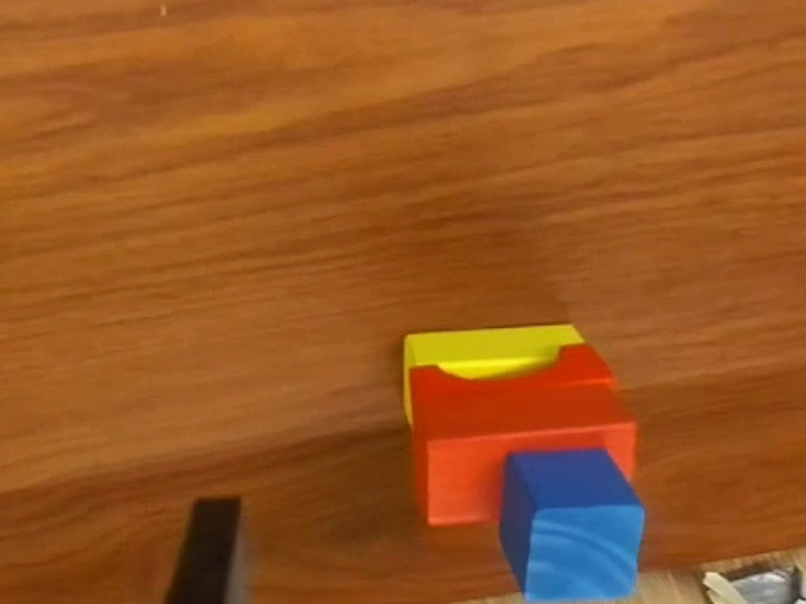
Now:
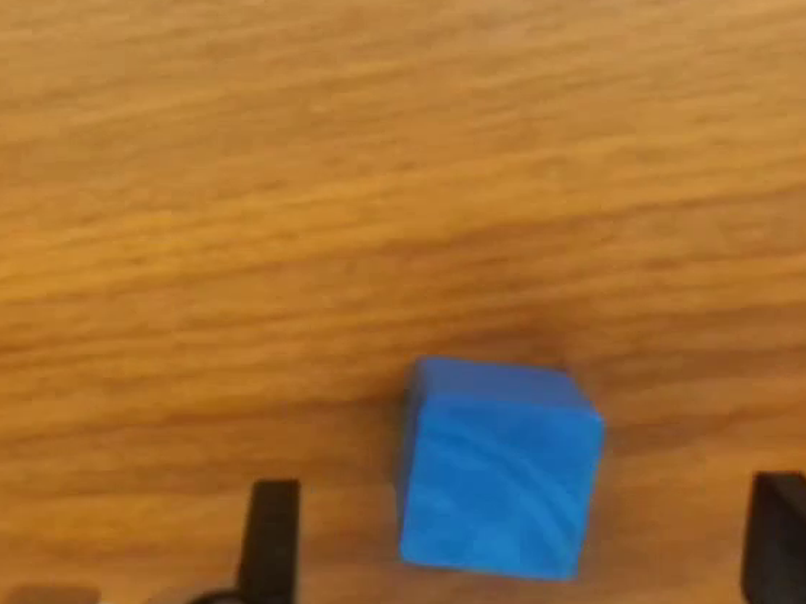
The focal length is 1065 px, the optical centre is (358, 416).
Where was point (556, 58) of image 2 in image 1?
out of view
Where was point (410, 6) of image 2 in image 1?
out of view
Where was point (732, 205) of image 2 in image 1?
out of view
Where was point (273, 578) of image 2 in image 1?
on the gripper
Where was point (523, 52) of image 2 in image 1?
out of view
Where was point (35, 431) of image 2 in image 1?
out of view
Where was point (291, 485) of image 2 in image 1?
on the gripper
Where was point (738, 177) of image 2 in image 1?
out of view
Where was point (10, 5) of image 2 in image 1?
out of view
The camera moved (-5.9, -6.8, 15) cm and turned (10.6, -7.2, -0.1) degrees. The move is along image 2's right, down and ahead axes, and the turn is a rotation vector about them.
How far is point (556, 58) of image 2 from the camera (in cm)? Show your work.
Same point in image 1: out of view, so can't triangulate
Estimated depth: about 19.8 cm
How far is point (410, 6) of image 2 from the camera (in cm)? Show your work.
Same point in image 1: out of view, so can't triangulate
Estimated depth: about 19.7 cm
